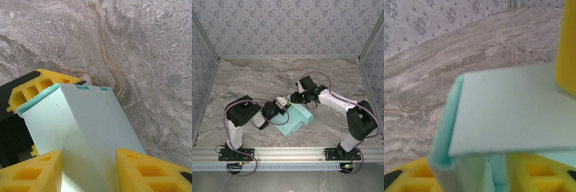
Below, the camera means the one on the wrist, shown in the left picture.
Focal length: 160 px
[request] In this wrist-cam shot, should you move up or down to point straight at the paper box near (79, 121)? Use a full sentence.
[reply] For the fingers to point right at the paper box near (79, 121), the wrist-cam view says move up.
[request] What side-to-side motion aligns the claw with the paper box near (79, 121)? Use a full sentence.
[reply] The side offset from the fingertips to the paper box near (79, 121) works out to 0.2 in left.
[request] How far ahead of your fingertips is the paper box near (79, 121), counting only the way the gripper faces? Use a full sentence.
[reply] Only counting the approach direction, the paper box near (79, 121) is forward of the fingertip plane by 0.3 in.
